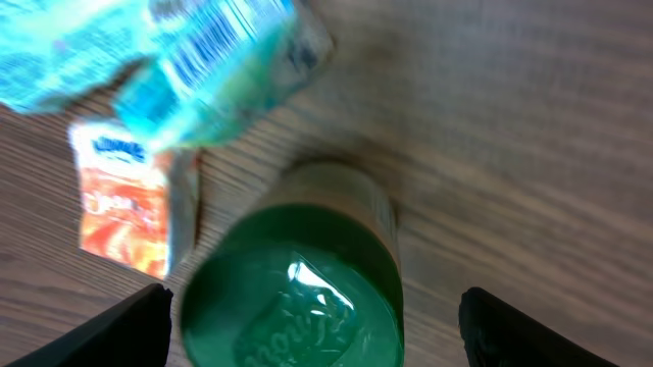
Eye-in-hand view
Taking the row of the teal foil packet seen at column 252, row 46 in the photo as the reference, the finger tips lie below it.
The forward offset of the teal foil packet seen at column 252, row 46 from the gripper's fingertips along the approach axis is 37 mm.
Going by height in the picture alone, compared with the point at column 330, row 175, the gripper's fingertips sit lower.
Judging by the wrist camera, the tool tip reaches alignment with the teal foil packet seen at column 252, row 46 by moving up.
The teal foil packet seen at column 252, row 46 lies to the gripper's left.
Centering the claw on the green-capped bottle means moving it 8 mm to the left and 8 mm up.
